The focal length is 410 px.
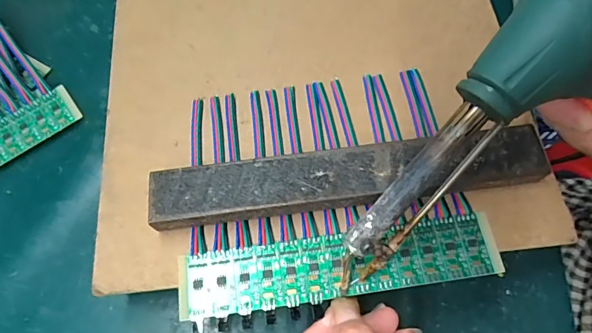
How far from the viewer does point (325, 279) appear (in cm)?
21.3

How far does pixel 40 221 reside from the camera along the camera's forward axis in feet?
0.862

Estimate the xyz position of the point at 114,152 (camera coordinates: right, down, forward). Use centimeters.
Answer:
(-10.7, -0.8, 24.4)

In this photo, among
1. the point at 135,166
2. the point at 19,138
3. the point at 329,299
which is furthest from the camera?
the point at 19,138

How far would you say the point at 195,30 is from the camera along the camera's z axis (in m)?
0.278

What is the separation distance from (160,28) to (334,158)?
15.5 centimetres

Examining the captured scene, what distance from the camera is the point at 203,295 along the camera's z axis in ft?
0.689

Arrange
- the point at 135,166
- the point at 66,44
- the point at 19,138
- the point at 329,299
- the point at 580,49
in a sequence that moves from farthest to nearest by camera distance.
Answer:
the point at 66,44, the point at 19,138, the point at 135,166, the point at 329,299, the point at 580,49

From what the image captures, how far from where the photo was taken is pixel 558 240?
8.57 inches

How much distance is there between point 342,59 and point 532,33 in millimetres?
123

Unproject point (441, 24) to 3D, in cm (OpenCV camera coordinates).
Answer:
(9.7, -9.5, 27.5)

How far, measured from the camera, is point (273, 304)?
0.682ft

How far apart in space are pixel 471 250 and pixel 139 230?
7.00 inches

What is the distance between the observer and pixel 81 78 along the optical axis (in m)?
0.308

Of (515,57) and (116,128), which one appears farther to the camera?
(116,128)

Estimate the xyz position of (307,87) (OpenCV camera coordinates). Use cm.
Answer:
(0.7, -4.9, 25.7)

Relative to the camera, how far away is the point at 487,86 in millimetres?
168

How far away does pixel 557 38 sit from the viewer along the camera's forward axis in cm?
15.8

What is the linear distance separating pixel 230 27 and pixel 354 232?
0.168m

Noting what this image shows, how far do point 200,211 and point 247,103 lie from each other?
0.078 m

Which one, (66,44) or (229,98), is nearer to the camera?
(229,98)

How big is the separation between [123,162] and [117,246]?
0.163 feet

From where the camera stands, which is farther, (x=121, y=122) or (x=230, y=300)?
(x=121, y=122)
